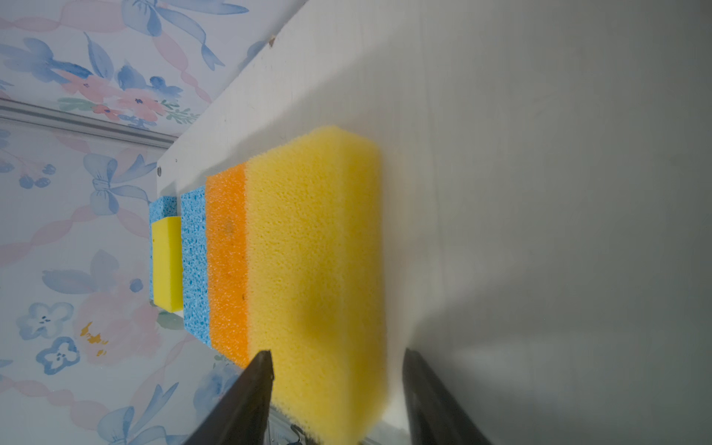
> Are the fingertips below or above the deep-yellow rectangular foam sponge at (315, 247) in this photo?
Below
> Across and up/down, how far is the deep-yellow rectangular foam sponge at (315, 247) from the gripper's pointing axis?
0.007 m left, then 0.035 m up
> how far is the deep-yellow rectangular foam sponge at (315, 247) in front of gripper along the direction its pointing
Roughly 0.023 m
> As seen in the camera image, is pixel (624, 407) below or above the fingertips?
Below
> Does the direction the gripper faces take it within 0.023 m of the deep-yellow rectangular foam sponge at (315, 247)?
No
